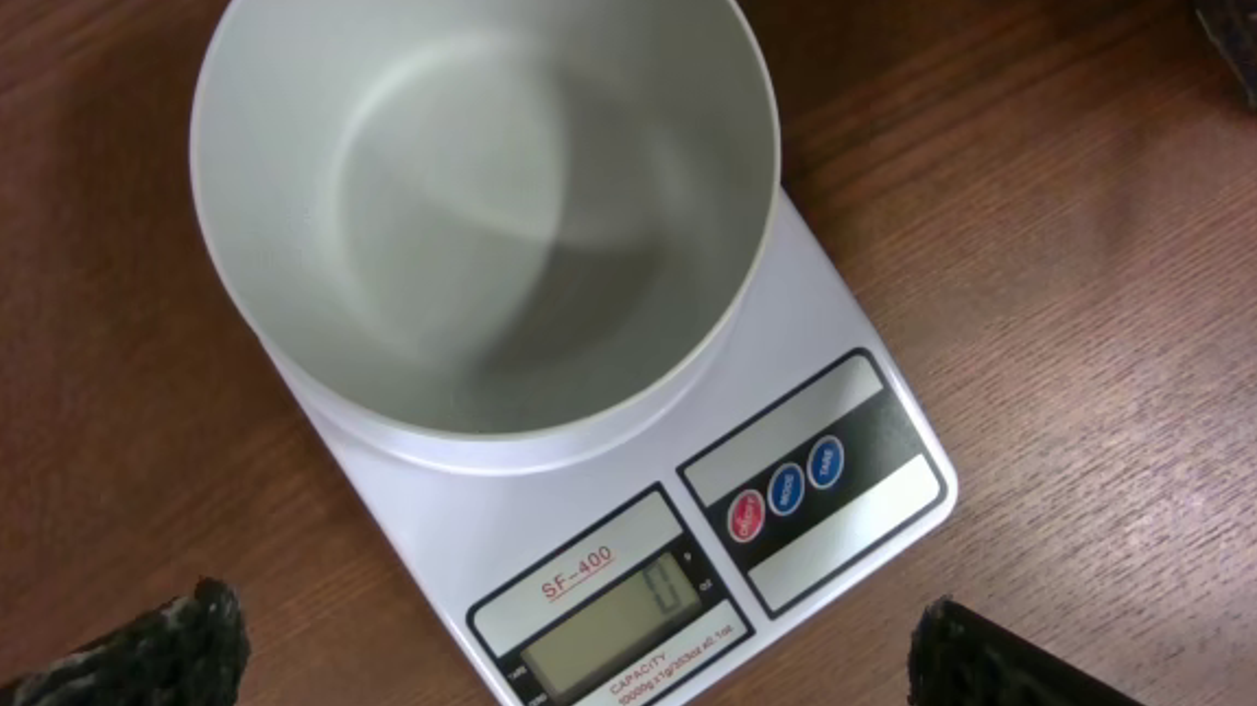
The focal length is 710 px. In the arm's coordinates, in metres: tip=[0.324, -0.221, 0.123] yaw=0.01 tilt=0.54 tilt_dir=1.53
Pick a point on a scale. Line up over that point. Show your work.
Scale: pixel (621, 569)
Going straight down, the gripper lands at: (575, 532)
Offset right in the picture ~ 0.014 m
Offset up in the picture ~ -0.011 m
Picture right, in the arm's axes = (cos(yaw), sin(yaw)) = (cos(0.01), sin(0.01)) = (1.000, 0.010)
Picture up, in the arm's axes = (-sin(yaw), cos(yaw)) = (-0.010, 1.000)
Move = offset right * picture right + offset up * picture up = 0.014 * (1.000, 0.010) + (-0.011) * (-0.010, 1.000) = (0.014, -0.011) m
Target = tip + move = (0.324, -0.221) + (0.014, -0.011) = (0.338, -0.232) m
Length of the move = sqrt(0.014**2 + (-0.011)**2) = 0.018 m
Already lined up (within 0.02 m)? 0.018 < 0.02, so yes
